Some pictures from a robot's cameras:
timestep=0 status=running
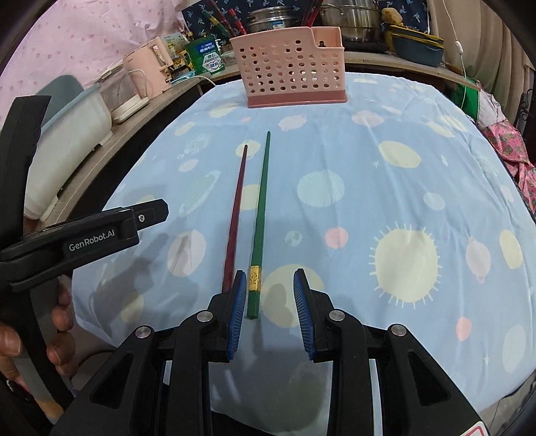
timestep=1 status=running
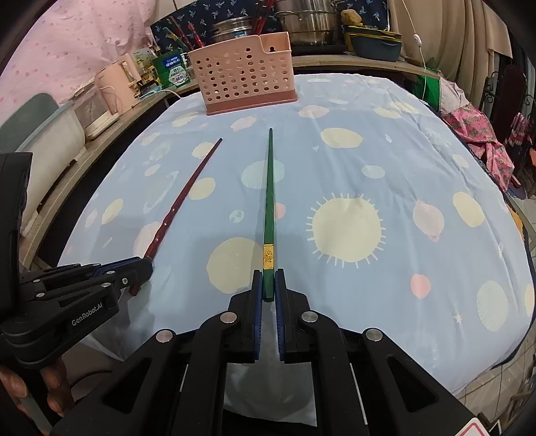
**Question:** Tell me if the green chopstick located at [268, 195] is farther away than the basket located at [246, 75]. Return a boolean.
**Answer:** false

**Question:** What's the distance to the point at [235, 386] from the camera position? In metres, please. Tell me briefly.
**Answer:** Around 0.102 m.

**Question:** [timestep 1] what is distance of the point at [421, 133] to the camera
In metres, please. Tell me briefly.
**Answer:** 0.221 m.

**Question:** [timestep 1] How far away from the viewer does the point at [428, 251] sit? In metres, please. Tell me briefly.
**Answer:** 0.130 m.

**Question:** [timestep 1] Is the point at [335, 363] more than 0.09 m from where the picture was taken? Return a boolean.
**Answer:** false

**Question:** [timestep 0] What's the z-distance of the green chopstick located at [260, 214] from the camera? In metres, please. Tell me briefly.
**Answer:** Roughly 0.188 m.

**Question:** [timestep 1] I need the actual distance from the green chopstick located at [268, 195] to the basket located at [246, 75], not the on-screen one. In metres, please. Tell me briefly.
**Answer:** approx 0.274 m

